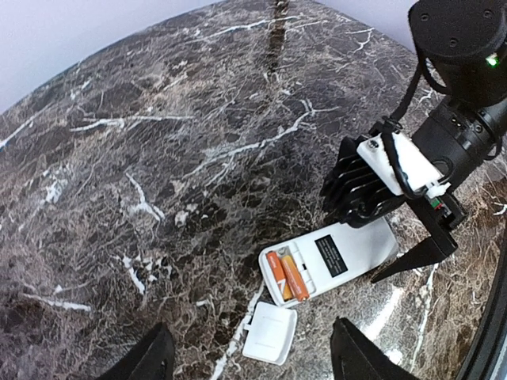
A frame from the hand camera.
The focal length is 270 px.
How far would my fingertips travel in a straight line to get to the battery at [272, 256]?
13.4 centimetres
